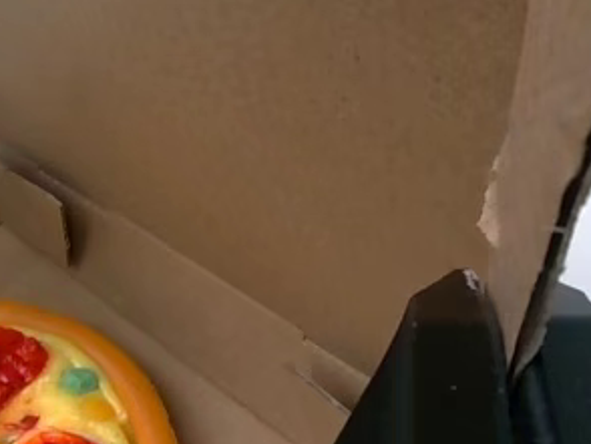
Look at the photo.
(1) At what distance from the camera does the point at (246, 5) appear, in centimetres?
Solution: 13 centimetres
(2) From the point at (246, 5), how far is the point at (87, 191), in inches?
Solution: 5 inches
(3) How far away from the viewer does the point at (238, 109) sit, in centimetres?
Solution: 16 centimetres
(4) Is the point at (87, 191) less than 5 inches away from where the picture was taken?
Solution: no
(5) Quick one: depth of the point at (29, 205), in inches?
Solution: 11 inches
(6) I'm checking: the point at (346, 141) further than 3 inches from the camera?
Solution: yes
